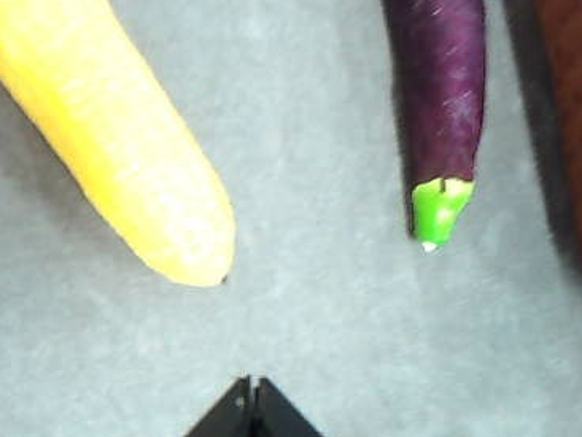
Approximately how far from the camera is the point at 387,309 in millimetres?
313

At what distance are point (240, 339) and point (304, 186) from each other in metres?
0.071

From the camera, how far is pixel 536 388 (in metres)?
0.351

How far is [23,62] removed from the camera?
223 mm

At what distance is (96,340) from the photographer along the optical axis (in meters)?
0.243

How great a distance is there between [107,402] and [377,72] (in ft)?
0.630

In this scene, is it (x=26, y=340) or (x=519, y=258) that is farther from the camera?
(x=519, y=258)

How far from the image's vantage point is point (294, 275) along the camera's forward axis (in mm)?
291

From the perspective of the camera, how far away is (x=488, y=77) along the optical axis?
378 mm

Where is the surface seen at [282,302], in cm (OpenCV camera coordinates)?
(-0.3, 3.4, 28.6)

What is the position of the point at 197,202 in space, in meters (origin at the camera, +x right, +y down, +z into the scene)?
(-0.031, -0.005, 0.239)

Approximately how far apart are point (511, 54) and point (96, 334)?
0.264 meters

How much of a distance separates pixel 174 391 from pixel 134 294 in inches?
1.48

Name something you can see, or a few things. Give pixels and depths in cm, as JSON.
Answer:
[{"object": "yellow corn", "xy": [89, 97], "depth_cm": 22.7}, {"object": "purple eggplant", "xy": [431, 34], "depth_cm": 32.3}]

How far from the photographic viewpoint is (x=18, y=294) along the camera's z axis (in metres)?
0.233

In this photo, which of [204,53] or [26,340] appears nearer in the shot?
[26,340]

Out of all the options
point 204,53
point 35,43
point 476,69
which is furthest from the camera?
point 476,69

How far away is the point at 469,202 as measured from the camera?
1.157 ft
